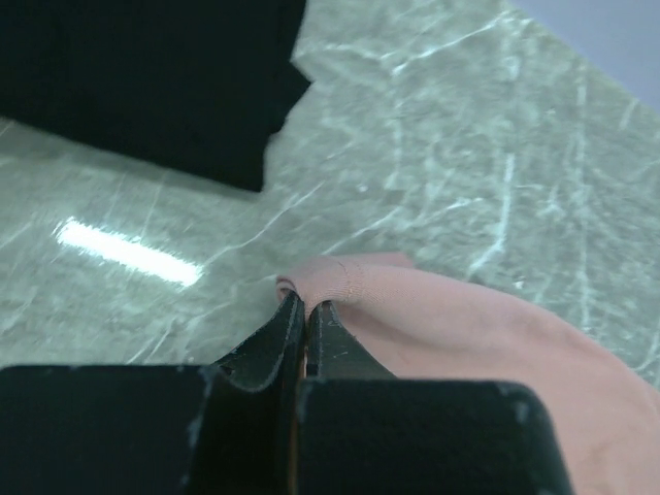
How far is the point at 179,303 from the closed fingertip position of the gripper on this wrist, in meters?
0.146

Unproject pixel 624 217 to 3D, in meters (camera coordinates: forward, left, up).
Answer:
(0.446, -0.330, 0.037)

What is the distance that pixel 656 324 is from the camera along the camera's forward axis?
0.440m

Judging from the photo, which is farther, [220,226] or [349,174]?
[349,174]

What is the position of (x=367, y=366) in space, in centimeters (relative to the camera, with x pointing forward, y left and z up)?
(8.0, -0.8, -2.3)

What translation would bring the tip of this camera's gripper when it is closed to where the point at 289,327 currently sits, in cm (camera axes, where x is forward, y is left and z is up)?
(-4.6, 0.4, -0.2)

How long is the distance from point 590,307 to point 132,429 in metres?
0.469

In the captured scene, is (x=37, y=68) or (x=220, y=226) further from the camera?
(x=220, y=226)

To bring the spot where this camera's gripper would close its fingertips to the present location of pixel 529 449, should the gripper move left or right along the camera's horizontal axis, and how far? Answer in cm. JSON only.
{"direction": "right", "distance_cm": 2.1}

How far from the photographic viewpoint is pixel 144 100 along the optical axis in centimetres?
22.6

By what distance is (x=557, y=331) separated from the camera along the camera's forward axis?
13.54 inches

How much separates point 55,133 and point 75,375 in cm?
23.6

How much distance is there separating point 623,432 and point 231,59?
0.445m

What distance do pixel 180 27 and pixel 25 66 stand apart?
0.082 meters

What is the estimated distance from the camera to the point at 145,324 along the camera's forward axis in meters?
0.253

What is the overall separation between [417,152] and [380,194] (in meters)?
0.057

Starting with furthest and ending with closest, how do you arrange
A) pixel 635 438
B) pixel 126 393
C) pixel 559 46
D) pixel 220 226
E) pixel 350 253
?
pixel 559 46
pixel 635 438
pixel 350 253
pixel 220 226
pixel 126 393

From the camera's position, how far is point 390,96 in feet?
1.141

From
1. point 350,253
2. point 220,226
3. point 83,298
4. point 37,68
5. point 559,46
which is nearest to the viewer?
point 37,68

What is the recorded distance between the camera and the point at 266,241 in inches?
11.40

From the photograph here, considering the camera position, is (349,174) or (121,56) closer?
(121,56)

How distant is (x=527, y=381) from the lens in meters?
0.329

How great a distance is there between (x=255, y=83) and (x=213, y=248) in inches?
4.39

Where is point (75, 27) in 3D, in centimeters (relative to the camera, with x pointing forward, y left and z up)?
(20.4, 12.9, 11.4)

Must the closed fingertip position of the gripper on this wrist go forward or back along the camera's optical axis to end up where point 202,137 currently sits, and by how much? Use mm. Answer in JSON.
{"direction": "forward", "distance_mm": 95}

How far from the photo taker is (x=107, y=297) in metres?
0.247

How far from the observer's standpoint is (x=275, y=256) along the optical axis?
0.953 feet
